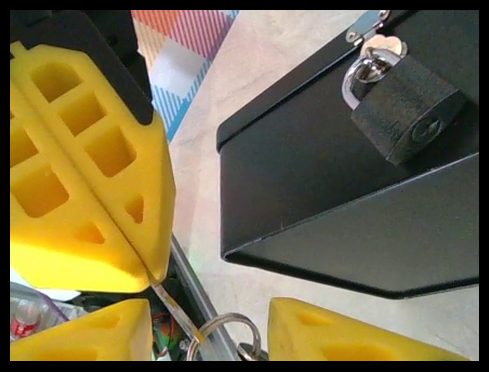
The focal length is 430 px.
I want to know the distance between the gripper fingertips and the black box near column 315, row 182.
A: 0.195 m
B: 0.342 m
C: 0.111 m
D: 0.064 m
C: 0.111 m
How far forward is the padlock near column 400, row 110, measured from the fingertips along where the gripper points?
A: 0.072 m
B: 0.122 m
A: 0.072 m
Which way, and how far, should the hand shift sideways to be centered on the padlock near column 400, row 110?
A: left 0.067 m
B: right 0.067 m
B: right 0.067 m
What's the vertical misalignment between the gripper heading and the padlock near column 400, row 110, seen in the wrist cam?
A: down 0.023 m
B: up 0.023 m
B: up 0.023 m
